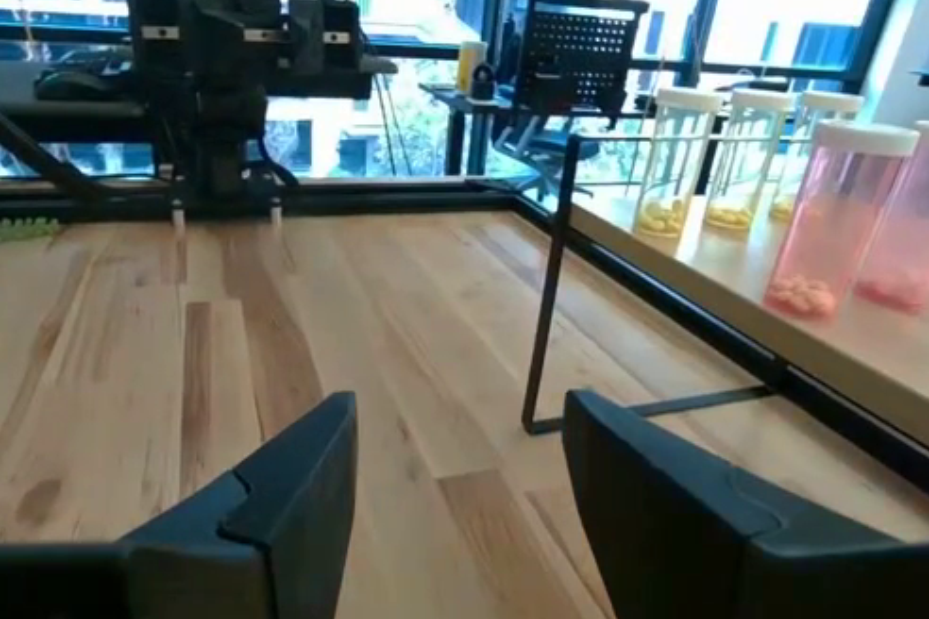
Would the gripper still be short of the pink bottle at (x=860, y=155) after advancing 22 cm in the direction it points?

Nope

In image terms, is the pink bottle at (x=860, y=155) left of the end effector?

Nope

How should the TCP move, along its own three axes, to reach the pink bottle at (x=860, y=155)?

12.7 cm to the right, 3.4 cm up, 9.6 cm forward

